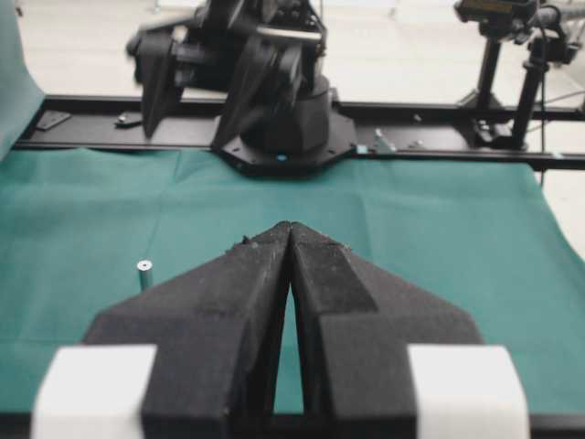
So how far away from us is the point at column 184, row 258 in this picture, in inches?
20.6 inches
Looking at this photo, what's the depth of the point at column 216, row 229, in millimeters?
561 millimeters
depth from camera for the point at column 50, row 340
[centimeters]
43.8 centimeters
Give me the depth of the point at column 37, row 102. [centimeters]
72.4 centimeters
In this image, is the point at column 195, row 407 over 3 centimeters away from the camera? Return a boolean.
true
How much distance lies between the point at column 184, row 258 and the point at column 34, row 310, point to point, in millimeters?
131 millimeters
